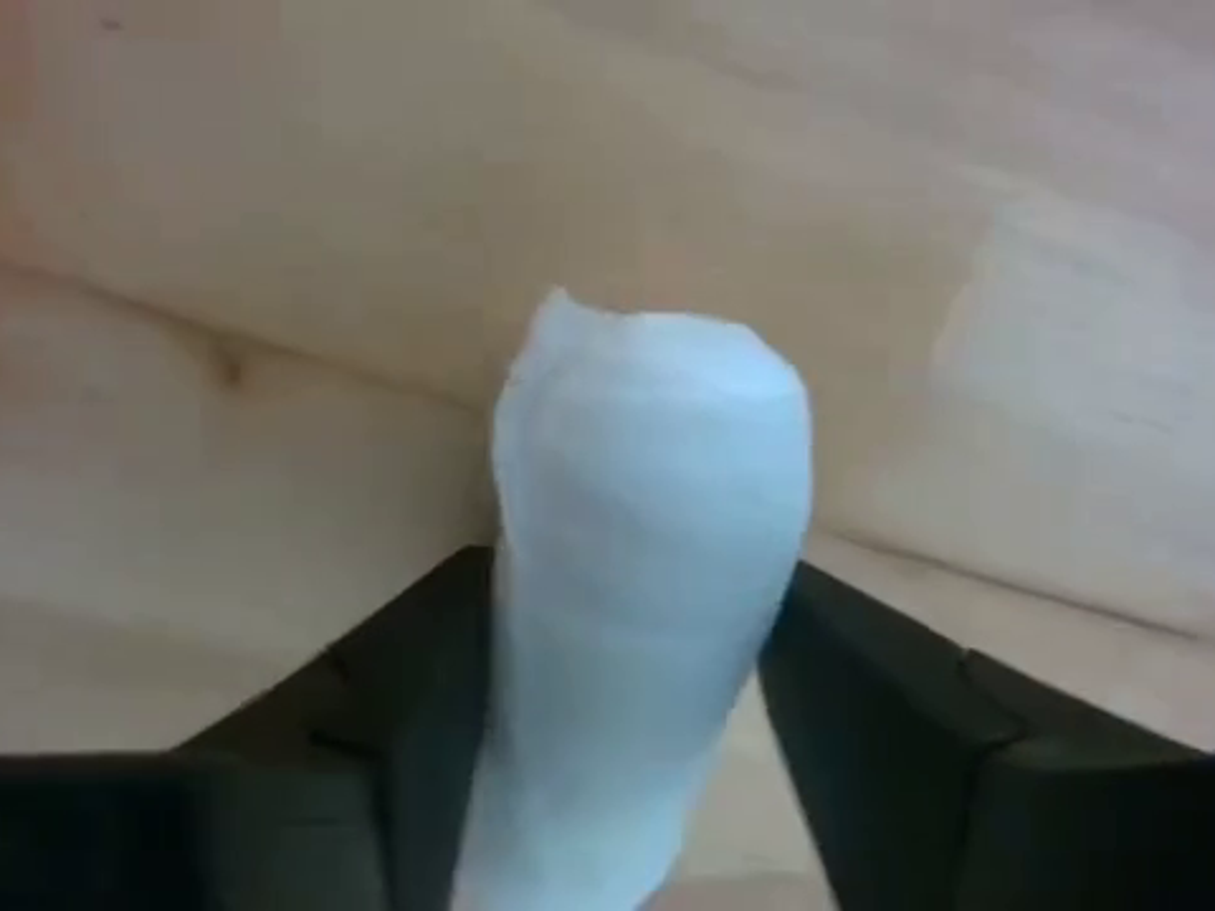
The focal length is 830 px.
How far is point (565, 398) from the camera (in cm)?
8.7
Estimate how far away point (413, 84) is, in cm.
9.7
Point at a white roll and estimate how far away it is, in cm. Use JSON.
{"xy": [651, 439], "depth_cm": 8.3}
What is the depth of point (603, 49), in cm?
9.7
